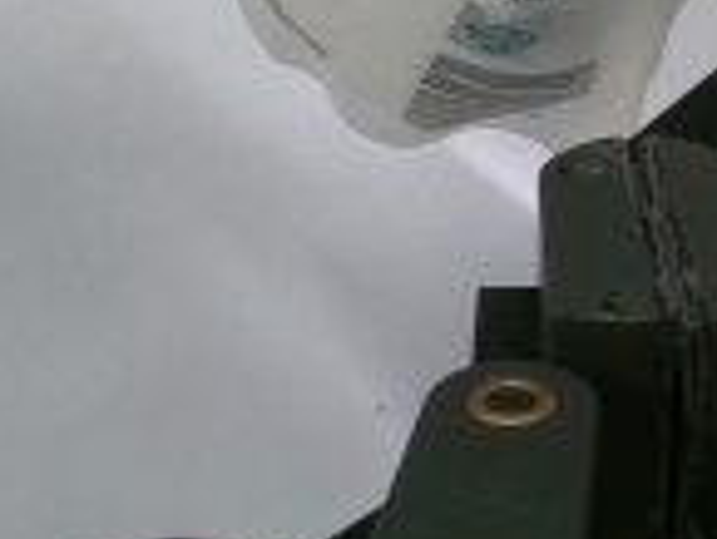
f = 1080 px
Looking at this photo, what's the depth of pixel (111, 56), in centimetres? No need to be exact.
Approximately 34 cm.
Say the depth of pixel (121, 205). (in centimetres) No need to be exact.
Approximately 29 cm.
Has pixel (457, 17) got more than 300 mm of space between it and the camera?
No.
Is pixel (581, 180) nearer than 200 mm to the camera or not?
Yes.
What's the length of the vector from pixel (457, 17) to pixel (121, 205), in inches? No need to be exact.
Approximately 7 in.
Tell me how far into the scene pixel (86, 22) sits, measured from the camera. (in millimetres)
Approximately 354 mm.
